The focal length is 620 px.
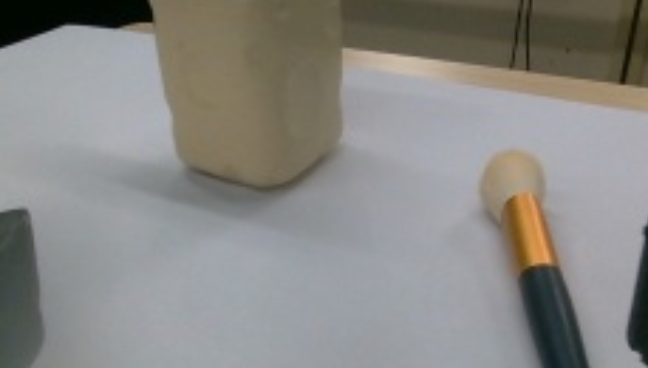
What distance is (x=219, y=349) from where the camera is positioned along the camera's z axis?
0.762ft

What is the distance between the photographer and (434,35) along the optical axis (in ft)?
5.166

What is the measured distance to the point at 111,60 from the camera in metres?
0.552

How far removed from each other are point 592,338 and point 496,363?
0.039 meters

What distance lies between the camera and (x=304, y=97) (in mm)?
318

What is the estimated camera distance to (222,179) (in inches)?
13.65

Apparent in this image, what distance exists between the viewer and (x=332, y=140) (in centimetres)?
35.6

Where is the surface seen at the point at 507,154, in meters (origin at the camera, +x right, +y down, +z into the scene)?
(0.086, -0.014, 0.298)

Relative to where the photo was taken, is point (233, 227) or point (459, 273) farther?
point (233, 227)

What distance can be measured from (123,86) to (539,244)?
0.359 meters

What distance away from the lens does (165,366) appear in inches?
8.86

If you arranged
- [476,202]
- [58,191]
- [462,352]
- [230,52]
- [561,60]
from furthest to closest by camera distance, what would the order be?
[561,60] > [58,191] > [476,202] > [230,52] > [462,352]

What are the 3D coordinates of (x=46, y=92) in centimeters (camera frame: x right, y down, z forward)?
(-22.7, -7.5, 48.7)

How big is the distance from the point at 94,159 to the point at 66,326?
0.156 metres

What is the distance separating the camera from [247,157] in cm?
31.9

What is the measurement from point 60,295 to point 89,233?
4.9 centimetres

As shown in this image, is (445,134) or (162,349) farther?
(445,134)
